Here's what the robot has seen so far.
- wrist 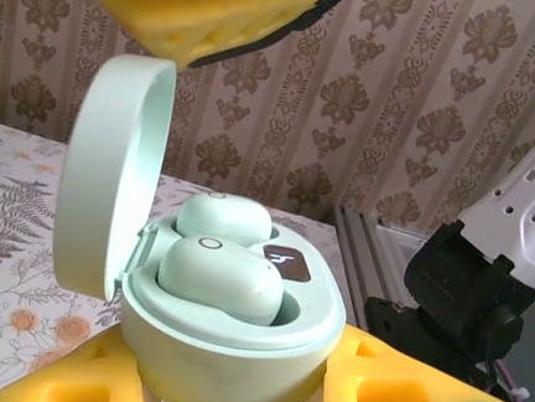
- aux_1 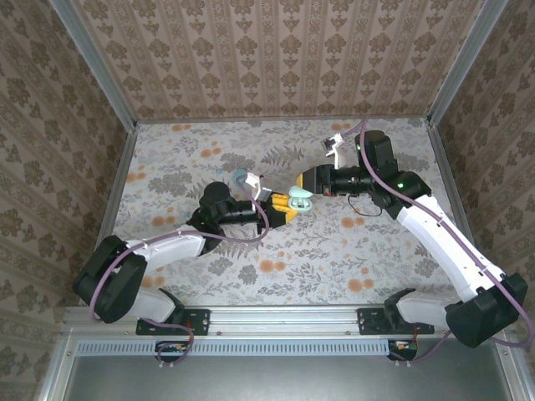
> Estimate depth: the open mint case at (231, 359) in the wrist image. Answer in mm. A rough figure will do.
69
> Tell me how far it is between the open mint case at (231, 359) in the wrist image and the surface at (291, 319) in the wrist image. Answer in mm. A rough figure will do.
16
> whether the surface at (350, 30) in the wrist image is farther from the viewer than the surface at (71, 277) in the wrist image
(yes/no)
Yes
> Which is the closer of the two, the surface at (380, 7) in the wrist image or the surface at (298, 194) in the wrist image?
surface at (380, 7) in the wrist image
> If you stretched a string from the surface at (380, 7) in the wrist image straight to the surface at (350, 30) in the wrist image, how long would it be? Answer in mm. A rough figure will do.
45
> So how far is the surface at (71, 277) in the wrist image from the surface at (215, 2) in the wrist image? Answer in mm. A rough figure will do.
59
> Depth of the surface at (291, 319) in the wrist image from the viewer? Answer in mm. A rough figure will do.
82
